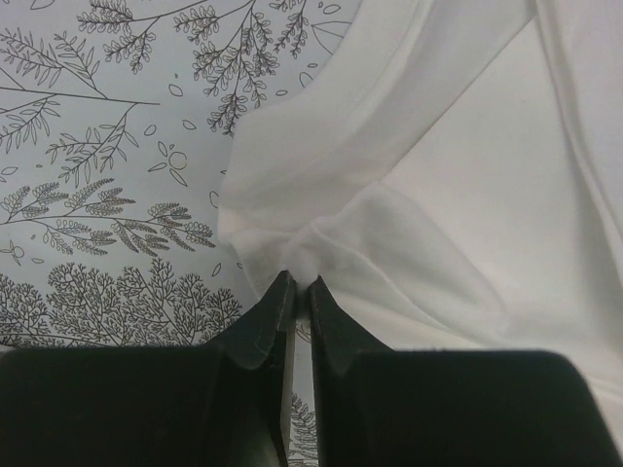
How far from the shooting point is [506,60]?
14.1 centimetres

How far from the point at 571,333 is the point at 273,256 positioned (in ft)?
0.42

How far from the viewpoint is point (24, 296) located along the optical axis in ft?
0.63

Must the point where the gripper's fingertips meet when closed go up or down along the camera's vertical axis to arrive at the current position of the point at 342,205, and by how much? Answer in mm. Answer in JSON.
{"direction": "up", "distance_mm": 31}

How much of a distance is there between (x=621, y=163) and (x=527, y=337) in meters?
0.08

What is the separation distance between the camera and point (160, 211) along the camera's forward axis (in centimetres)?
17.2

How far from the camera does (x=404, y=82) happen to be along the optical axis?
5.74 inches

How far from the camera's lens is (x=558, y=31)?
0.451 ft

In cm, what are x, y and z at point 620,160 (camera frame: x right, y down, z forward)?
(11.9, -2.9, 14.2)

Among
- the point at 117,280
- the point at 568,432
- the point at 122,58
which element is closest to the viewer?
the point at 568,432

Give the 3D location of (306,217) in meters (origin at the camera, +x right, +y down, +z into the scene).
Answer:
(0.001, -0.008, 0.163)

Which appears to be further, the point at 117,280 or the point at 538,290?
the point at 117,280

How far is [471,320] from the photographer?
6.29 inches

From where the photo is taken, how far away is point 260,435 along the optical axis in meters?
0.07

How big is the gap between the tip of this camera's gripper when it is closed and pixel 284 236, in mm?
24

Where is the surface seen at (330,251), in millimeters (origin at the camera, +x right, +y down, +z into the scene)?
(11, 6, 160)

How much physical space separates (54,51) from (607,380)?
0.898 feet

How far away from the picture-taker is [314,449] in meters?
0.18

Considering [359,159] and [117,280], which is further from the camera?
[117,280]

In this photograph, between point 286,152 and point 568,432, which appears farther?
point 286,152

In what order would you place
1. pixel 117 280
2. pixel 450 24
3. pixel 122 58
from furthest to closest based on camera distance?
pixel 117 280 > pixel 122 58 > pixel 450 24

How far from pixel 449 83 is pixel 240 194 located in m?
0.09

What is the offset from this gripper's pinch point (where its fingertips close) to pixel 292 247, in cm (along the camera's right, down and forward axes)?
(-0.3, -1.3, 1.4)

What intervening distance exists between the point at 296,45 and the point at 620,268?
155 millimetres

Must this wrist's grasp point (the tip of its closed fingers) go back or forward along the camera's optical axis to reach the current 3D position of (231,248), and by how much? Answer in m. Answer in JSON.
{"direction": "forward", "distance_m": 0.021}

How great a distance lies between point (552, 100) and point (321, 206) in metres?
0.10

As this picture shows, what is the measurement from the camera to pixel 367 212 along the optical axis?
0.16 metres
